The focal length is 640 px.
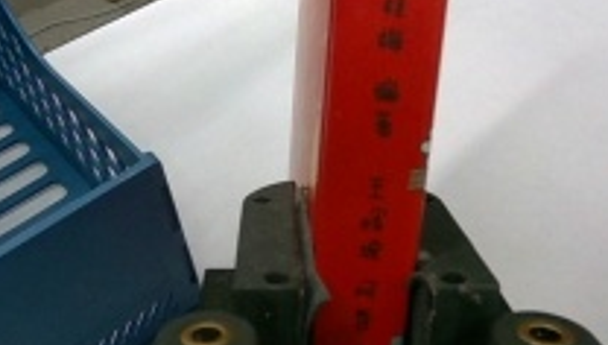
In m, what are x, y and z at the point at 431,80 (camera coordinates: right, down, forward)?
(0.015, -0.011, 0.077)

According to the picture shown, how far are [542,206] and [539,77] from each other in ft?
0.341

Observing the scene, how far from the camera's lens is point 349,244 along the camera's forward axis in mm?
82

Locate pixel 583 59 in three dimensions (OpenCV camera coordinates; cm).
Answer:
(17.1, -6.9, 39.7)

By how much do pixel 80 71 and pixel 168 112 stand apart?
82mm

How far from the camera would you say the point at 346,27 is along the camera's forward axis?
7.5cm

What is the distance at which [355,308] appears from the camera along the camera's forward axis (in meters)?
0.084

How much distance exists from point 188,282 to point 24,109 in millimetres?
181

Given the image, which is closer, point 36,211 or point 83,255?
point 83,255

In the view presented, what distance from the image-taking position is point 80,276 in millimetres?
222

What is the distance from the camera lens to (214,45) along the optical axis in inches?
16.99

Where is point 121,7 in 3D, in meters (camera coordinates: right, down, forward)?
(-0.510, -0.459, 1.763)

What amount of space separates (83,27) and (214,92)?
146.1cm

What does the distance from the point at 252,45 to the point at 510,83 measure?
167 millimetres

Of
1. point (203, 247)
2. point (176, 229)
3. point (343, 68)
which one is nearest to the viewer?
point (343, 68)

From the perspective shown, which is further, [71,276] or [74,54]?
[74,54]

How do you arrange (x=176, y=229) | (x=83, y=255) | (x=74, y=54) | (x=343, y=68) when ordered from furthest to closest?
(x=74, y=54), (x=176, y=229), (x=83, y=255), (x=343, y=68)

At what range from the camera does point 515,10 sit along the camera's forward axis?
1.437ft

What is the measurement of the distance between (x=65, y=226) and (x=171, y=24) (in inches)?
10.93

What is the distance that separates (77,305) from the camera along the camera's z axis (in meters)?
0.229

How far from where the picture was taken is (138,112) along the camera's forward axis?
387 millimetres

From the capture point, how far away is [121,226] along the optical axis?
22.3cm

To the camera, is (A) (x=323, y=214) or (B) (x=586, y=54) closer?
(A) (x=323, y=214)
